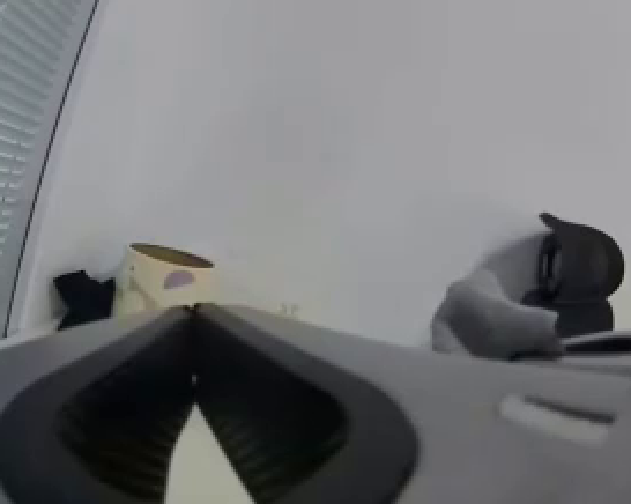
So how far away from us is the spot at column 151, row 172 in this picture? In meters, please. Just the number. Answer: 0.706
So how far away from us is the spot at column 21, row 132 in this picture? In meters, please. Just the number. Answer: 0.366
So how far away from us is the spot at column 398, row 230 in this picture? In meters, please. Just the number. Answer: 0.774
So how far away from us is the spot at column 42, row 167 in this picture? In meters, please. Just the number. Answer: 0.412
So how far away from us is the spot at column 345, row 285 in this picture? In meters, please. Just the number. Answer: 0.778
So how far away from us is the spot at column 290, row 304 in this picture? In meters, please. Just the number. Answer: 0.732
